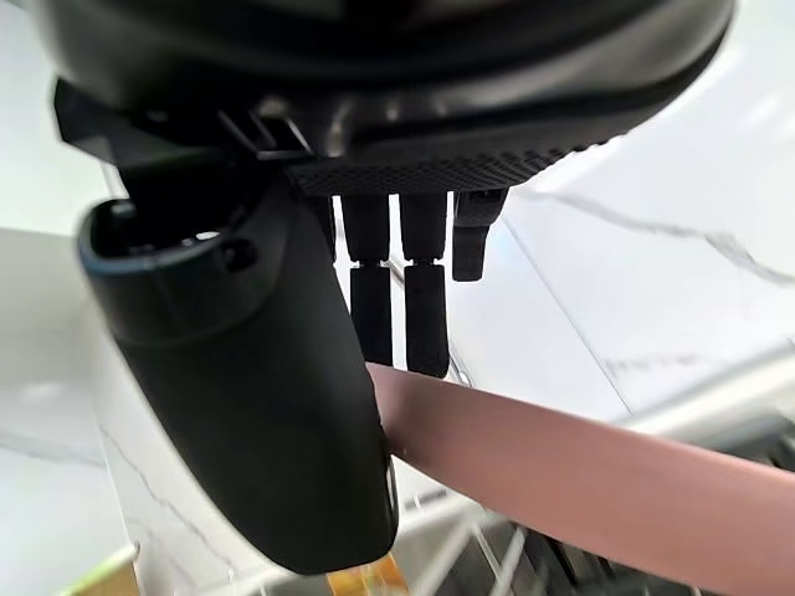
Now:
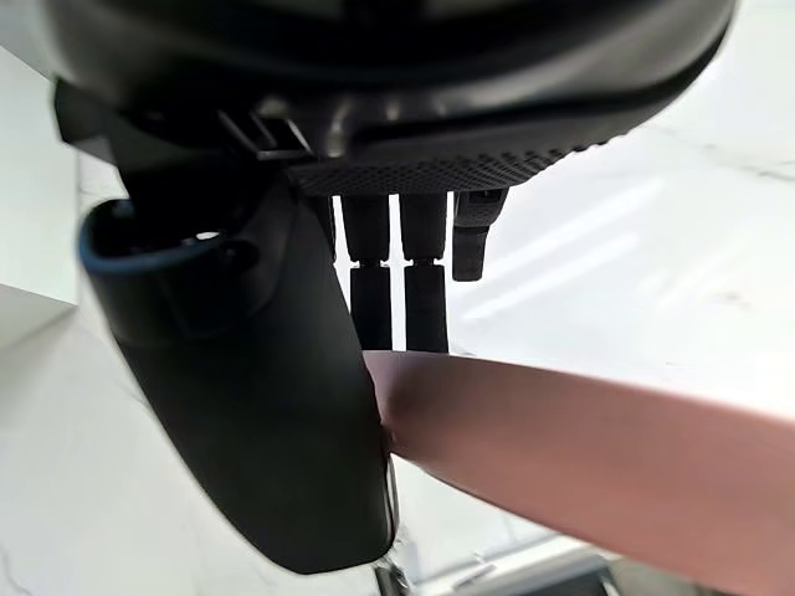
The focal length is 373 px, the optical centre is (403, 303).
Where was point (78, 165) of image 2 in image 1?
hidden
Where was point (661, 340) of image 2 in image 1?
out of view
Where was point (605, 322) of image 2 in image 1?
[747, 101]
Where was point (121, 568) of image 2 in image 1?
hidden
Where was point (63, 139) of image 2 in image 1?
on the gripper
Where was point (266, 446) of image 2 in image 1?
on the gripper
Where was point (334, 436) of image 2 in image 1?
on the gripper
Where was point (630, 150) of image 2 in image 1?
out of view
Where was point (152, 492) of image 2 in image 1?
hidden
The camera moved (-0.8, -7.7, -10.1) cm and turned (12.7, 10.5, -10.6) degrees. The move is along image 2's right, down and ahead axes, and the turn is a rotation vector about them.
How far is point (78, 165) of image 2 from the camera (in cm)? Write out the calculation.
Same point in image 1: hidden, so can't triangulate
Estimated depth ~ 92.6 cm
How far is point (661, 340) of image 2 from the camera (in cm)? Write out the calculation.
Same point in image 1: out of view, so can't triangulate
Estimated depth ~ 51.3 cm
